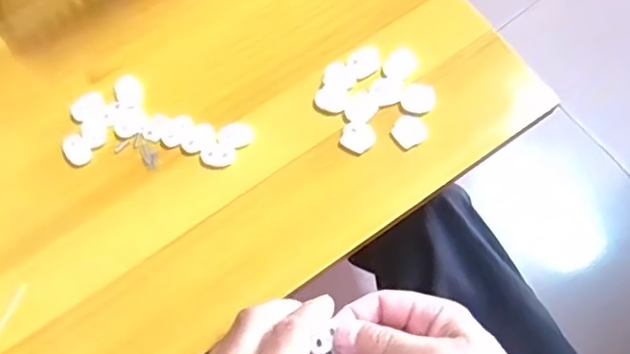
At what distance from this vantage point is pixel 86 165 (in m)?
0.430

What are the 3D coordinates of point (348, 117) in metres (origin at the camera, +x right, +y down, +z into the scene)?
(0.024, -0.042, 0.419)

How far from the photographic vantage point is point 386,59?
428mm

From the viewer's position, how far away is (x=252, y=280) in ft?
1.331

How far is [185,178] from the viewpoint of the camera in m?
0.420

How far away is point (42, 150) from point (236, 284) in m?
0.167

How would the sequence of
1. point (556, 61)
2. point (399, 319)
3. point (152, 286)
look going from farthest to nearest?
point (556, 61) > point (152, 286) > point (399, 319)

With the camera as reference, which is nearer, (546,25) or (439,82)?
(439,82)

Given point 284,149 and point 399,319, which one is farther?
point 284,149

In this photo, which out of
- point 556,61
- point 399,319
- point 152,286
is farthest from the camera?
point 556,61

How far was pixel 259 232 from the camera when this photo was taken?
0.410m

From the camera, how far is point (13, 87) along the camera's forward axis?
1.496ft

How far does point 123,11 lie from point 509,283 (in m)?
0.362

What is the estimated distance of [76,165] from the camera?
429 mm

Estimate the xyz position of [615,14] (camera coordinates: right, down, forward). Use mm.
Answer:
(525, -284, 1015)

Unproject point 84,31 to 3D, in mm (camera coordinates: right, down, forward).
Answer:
(-170, -108, 468)

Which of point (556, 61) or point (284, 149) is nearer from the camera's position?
point (284, 149)

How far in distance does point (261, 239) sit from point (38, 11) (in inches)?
9.86

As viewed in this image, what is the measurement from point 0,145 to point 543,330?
417 mm

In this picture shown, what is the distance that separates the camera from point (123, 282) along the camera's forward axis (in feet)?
1.316

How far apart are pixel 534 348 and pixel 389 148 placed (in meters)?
0.191

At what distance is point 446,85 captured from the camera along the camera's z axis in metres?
0.414

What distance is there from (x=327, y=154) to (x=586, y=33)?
82.7cm
